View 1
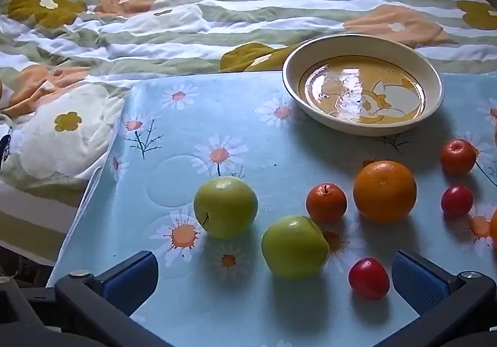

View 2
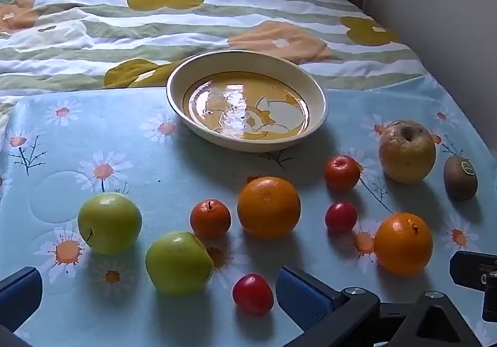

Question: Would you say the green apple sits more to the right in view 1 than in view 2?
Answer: yes

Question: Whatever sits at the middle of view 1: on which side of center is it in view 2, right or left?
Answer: left

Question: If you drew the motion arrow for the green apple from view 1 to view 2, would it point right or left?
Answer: left

